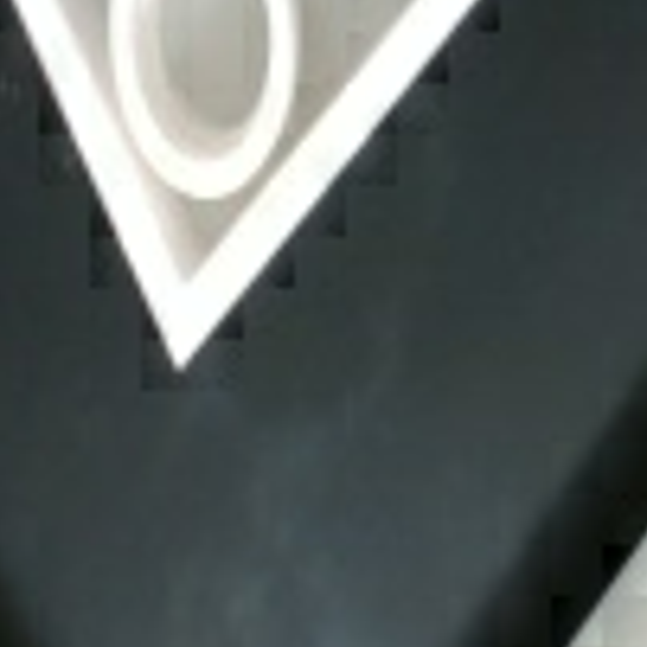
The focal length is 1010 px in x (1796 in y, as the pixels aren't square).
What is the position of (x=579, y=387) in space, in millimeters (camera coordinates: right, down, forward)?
(57, 8, 222)

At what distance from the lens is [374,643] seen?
22.9cm

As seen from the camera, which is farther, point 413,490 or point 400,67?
point 413,490

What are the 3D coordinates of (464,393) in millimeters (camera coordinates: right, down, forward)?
(31, 9, 223)

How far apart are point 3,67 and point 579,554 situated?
13.7 cm

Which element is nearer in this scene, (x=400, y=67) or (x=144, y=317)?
(x=400, y=67)

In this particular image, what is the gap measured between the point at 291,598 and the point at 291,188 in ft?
0.20

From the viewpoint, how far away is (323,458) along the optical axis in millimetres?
226

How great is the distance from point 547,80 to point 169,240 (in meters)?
0.08

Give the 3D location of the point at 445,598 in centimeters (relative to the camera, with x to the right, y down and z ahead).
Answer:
(2.7, 3.5, 22.8)

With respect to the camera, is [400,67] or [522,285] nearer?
[400,67]

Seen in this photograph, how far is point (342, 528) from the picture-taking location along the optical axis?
227 millimetres

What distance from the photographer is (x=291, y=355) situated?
224 millimetres

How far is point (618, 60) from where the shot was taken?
21.5 centimetres

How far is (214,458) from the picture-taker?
0.744 ft

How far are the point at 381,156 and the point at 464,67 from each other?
0.02 metres

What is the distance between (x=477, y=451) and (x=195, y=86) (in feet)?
0.25

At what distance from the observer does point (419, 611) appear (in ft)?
0.75

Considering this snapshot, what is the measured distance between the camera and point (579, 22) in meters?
0.21

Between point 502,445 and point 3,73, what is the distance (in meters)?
0.11

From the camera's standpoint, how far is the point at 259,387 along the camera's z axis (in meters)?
0.23
